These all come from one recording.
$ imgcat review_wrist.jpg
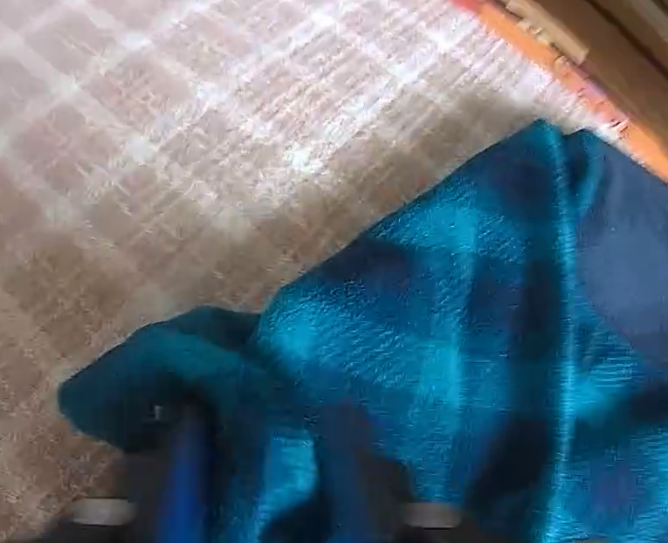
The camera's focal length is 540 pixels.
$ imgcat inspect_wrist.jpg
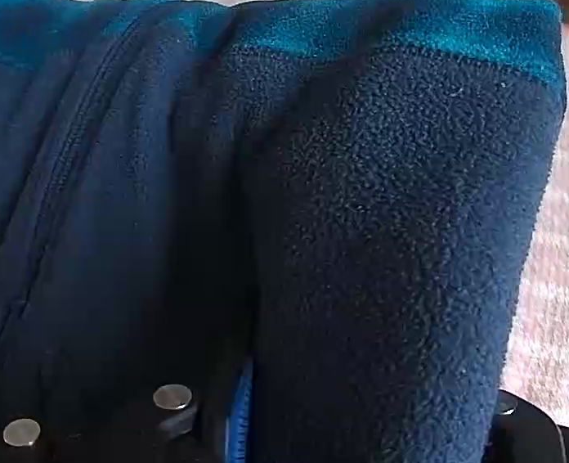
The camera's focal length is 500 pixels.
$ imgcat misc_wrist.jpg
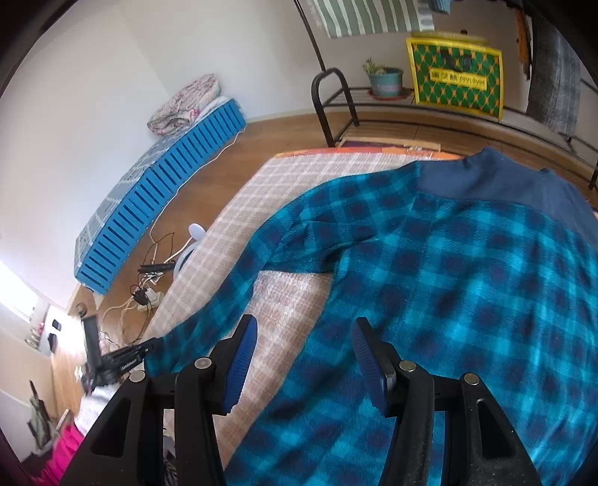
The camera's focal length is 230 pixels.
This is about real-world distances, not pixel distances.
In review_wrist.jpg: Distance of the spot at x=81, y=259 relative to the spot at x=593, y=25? Roughly 968 mm in a straight line.
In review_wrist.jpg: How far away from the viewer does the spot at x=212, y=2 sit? The camera is 222 mm from the spot at x=212, y=2.
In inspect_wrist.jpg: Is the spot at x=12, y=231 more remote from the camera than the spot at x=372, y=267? Yes.
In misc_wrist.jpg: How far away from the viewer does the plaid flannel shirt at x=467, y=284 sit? It's 181 mm away.
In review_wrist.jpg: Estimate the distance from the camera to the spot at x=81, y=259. It's roughly 168 mm from the lens.
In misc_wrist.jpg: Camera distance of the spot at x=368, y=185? Depth: 321 mm.
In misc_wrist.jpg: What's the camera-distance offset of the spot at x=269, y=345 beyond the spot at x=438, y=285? About 69 mm further away.
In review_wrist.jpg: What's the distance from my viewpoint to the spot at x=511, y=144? I'd say 220 mm.
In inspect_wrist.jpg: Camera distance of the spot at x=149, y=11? Close to 183 mm.
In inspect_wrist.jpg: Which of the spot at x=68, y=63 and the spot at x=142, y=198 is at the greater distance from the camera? The spot at x=68, y=63.
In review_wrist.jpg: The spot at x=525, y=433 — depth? It's roughly 167 mm from the lens.
